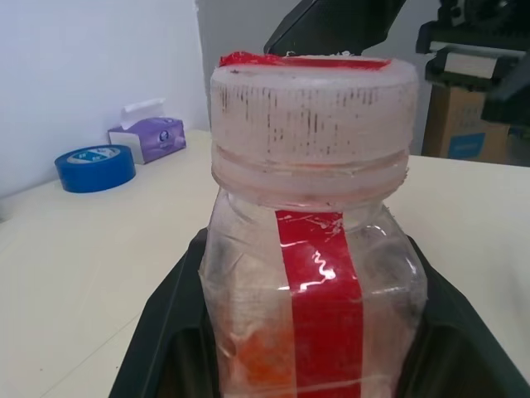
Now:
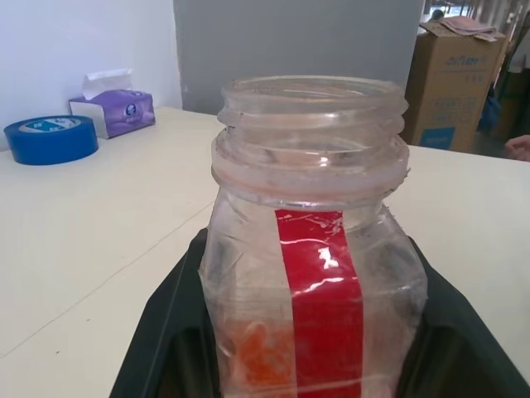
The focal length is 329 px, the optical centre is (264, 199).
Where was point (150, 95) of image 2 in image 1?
[181, 121]
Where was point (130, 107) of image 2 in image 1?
[163, 133]
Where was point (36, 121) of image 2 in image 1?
[80, 152]
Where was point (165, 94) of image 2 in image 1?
[194, 118]
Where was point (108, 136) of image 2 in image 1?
[144, 161]
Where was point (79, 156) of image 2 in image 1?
[119, 182]
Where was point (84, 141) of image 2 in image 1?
[122, 168]
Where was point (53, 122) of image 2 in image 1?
[95, 152]
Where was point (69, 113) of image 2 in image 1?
[109, 142]
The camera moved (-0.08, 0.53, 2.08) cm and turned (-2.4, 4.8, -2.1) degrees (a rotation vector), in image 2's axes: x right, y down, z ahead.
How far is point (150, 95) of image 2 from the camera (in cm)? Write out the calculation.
Match in image 1: (181, 121)
Lens distortion: small
With the camera's turn undone = (181, 121) rotated by (2.4, -4.8, 2.1) degrees = (153, 100)
Parallax in y = 100 - 95 = 5 px, too small to triangulate
Depth by eye ≈ 64.1 cm
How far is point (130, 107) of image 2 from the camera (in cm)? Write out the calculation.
Match in image 1: (163, 133)
Lens distortion: small
With the camera's turn undone = (163, 133) rotated by (2.4, -4.8, 2.1) degrees = (134, 112)
Parallax in y = 112 - 107 = 5 px, too small to triangulate
Depth by eye ≈ 60.6 cm
